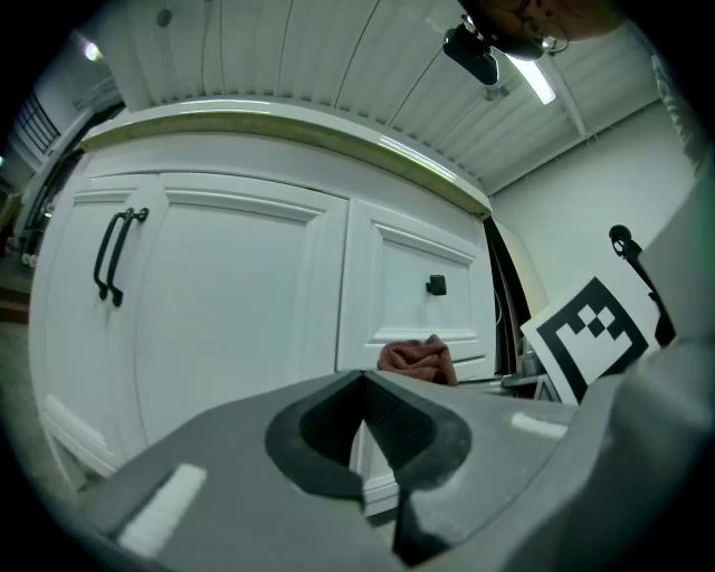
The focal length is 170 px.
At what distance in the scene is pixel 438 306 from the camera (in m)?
0.248

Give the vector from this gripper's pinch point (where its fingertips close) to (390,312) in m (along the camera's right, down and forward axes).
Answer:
(0.034, -0.019, 0.104)

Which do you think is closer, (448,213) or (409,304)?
(409,304)

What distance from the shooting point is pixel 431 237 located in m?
0.257

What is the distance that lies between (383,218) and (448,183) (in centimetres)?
18.2

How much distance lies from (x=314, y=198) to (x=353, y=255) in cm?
9.4

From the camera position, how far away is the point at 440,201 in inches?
12.02

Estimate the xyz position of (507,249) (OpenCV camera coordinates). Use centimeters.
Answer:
(154.5, -37.6, 138.0)

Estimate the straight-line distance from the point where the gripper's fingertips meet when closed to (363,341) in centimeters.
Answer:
8.0

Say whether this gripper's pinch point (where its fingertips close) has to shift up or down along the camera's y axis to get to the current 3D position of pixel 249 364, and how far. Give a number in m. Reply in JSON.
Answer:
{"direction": "down", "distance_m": 0.028}

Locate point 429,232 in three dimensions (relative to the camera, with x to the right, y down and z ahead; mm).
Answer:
(117, -87, 257)

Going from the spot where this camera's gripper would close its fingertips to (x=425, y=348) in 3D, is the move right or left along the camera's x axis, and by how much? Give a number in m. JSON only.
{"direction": "right", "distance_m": 0.059}

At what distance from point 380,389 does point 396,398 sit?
0.015 meters

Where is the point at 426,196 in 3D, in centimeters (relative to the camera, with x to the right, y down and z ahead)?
(13.2, -17.5, 29.0)

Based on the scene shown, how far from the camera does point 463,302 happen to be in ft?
0.885

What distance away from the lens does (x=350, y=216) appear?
0.701ft

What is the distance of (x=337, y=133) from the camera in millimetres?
204

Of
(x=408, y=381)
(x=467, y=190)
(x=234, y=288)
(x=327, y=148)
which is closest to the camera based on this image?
(x=408, y=381)

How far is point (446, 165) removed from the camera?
197.8cm

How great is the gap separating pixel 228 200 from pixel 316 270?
14.4 cm

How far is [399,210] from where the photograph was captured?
254mm

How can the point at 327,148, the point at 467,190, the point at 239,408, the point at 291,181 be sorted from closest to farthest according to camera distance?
the point at 239,408
the point at 291,181
the point at 327,148
the point at 467,190

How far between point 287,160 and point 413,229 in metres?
0.216

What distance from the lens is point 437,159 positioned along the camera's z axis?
1.934 m

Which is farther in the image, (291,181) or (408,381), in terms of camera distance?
(291,181)

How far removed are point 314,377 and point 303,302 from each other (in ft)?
0.271

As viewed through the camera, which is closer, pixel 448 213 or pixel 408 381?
pixel 408 381
